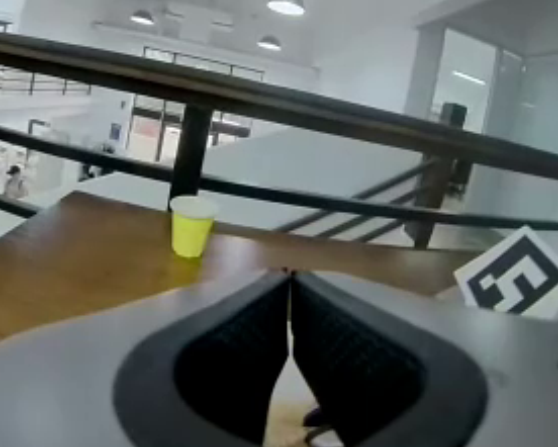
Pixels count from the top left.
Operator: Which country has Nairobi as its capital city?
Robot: Nairobi is the capital city of Kenya.
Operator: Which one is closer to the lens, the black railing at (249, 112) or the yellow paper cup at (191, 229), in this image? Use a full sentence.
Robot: Of the black railing at (249, 112) and the yellow paper cup at (191, 229), the one in front from the camera's view is the yellow paper cup.
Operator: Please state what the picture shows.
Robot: The picture shows a gripper in front of a wooden surface that holds a yellow cup, with a dark railing and a bright indoor space beyond it.
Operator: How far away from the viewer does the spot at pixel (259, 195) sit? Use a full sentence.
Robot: The depth of the spot at pixel (259, 195) is 0.714m.
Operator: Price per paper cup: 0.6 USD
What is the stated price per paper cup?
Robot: The stated price is 0.6 USD per paper cup.
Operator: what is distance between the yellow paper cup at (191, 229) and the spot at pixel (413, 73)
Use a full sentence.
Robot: The actual distance between the yellow paper cup at (191, 229) and the spot at pixel (413, 73) is close to 3.218m.
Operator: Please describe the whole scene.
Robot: A dark two-fingered gripper points towards a brown wooden surface on which a yellow cup stands, and a black-and-white patterned marker is visible at the right. Behind the surface runs a dark railing, beyond which lies a bright interior with white walls and hanging lamps. A person is partly visible at the far left.
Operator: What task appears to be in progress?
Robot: The gripper may be about to pick up a cup, although the exact task is not certain.
